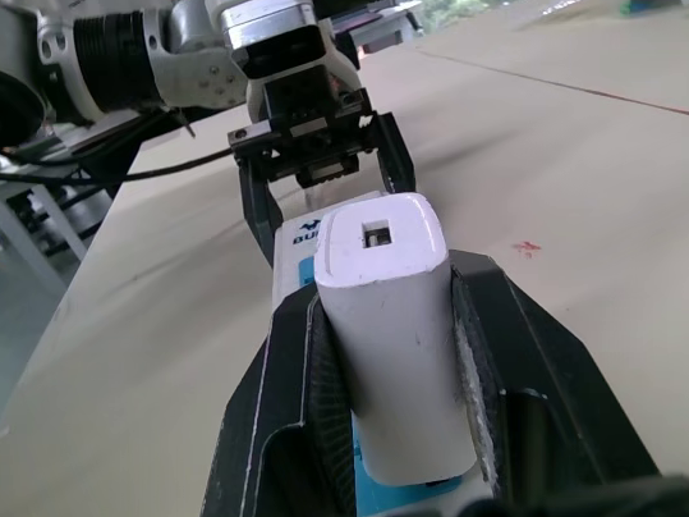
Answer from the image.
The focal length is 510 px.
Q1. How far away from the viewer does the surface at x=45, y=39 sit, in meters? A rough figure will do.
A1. 0.29 meters

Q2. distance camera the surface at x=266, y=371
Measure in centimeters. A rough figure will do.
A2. 7 centimeters

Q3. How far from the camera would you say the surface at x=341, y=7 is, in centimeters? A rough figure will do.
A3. 22 centimeters

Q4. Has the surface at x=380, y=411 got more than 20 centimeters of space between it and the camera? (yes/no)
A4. no

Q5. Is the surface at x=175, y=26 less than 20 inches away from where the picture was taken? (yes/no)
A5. yes

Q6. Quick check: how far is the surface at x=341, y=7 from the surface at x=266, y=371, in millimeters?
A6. 193 millimeters

